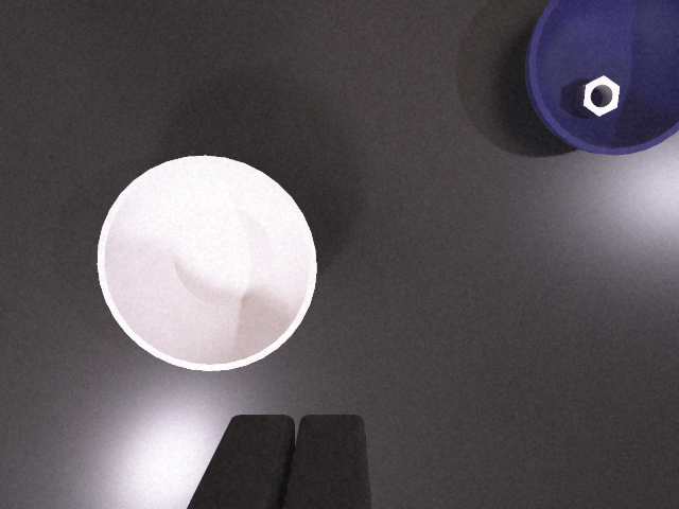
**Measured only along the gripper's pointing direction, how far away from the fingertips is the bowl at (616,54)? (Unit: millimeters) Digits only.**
150

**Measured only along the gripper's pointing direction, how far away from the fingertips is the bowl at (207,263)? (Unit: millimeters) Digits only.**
145

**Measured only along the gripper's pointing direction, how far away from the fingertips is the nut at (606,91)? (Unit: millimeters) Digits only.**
145

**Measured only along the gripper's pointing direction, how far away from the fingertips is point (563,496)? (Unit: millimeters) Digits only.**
155

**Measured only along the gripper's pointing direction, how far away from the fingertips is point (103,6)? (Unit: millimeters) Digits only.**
146

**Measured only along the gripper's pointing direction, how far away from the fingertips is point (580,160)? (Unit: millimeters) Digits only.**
154

